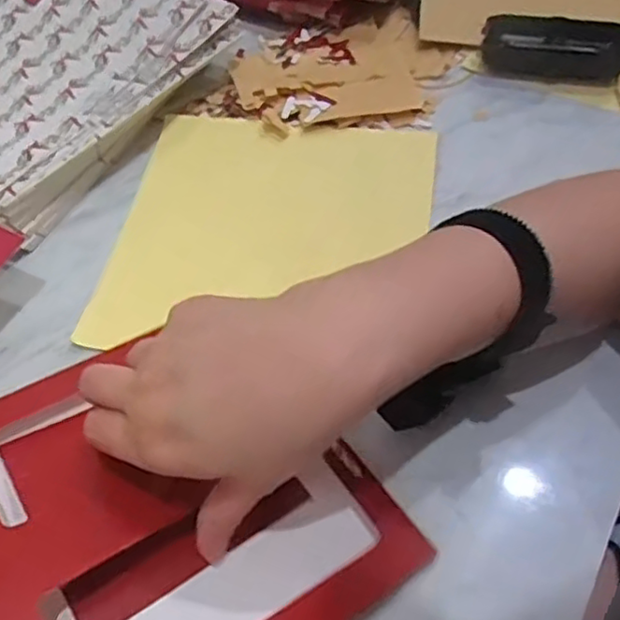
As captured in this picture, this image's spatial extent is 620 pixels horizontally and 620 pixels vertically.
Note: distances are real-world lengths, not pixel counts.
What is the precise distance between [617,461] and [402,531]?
0.124m

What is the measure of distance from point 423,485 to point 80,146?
1.070 ft

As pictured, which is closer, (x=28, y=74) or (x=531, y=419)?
(x=531, y=419)

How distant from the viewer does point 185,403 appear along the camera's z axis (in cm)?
26.2

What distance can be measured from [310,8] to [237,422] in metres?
0.454

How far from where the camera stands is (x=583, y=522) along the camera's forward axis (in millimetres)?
330

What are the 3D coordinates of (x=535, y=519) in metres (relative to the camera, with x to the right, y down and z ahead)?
(0.112, 0.104, 0.332)

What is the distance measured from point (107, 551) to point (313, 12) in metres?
0.483

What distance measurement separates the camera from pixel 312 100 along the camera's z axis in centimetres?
52.7

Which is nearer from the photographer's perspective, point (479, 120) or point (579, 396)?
point (579, 396)

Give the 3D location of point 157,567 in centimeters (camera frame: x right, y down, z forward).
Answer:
(-7.3, 12.3, 31.3)

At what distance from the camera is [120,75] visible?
0.498 metres

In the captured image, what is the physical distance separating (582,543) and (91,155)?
0.396 metres

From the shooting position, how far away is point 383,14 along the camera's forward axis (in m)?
0.602

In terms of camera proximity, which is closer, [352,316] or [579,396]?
[352,316]

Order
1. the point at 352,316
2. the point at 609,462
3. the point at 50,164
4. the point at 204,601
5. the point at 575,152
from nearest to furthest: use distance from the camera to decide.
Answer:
the point at 352,316 < the point at 204,601 < the point at 609,462 < the point at 50,164 < the point at 575,152

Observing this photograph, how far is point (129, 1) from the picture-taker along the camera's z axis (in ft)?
1.766

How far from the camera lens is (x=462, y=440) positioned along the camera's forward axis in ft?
1.181

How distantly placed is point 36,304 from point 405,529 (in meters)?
0.277

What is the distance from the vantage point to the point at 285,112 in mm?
520

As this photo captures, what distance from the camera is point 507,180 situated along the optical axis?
490 mm

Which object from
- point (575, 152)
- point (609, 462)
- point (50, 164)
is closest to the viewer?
point (609, 462)

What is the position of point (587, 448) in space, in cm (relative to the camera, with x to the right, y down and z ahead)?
(14.7, 7.4, 35.7)
